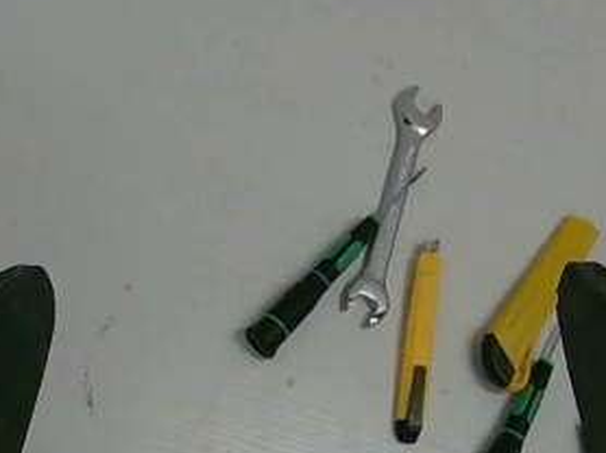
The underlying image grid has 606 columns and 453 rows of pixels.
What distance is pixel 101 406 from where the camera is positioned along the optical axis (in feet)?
1.274

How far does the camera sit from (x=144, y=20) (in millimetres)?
452

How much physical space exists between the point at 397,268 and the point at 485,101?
0.419ft

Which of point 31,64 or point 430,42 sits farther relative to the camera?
point 430,42

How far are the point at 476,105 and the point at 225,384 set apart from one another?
0.743 feet

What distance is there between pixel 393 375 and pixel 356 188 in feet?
0.334

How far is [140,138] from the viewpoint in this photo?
43.1cm

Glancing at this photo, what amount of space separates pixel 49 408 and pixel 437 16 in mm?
317

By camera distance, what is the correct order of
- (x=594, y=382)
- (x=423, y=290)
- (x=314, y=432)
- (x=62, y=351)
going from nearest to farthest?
(x=594, y=382) < (x=62, y=351) < (x=314, y=432) < (x=423, y=290)

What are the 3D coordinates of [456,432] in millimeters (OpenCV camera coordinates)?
(79, 105, 440)

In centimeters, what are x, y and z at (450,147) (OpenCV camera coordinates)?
(8.6, -4.7, 49.2)

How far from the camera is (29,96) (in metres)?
0.419

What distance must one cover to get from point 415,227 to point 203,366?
0.460 ft

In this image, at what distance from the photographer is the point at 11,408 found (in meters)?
0.136

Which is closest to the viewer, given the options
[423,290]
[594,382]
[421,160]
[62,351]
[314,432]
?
[594,382]

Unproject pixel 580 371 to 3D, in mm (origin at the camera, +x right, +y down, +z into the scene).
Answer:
(46, 24, 139)

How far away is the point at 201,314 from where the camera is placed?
0.415 m

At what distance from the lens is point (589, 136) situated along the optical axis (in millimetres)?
531

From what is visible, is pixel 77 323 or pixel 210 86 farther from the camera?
pixel 210 86

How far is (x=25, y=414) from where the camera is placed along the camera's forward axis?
0.142m

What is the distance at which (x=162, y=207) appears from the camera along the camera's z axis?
0.424 m

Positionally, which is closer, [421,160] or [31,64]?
[31,64]
